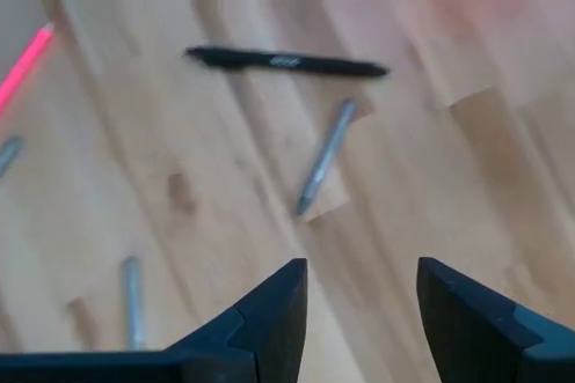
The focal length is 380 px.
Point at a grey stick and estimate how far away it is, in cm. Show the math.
Location: (325, 159)
Opposite edges: (299, 215), (352, 99)
Apparent span = √((352 − 299)² + (215 − 99)²) = 128 px
Real span ≈ 8.9 cm
Depth = focal length × real span / apparent span = 380 × 8.9 / 128 = 26.4 cm
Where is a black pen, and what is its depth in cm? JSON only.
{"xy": [286, 61], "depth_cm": 26.4}
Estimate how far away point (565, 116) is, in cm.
25.7
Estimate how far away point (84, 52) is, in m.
0.279
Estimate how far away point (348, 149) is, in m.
0.265
